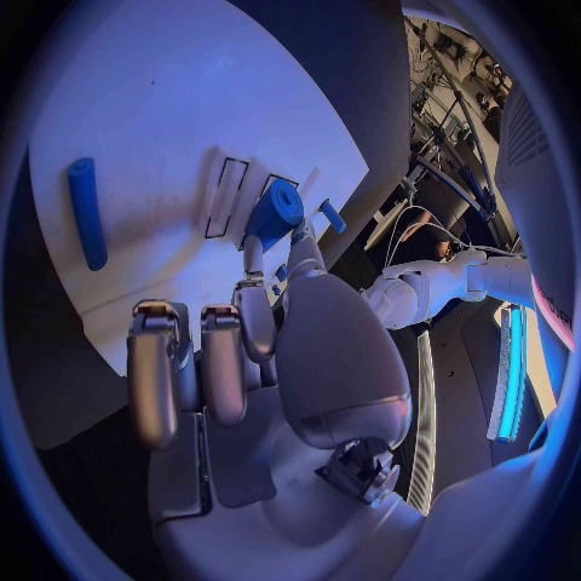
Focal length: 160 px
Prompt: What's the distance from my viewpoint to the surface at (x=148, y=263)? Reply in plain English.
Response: It's 0.099 m away.

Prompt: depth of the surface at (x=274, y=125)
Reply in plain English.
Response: That's 0.093 m.

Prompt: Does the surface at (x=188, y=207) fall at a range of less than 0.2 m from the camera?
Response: Yes.

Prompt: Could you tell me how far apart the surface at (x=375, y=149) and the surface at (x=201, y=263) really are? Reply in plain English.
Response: approx 0.300 m

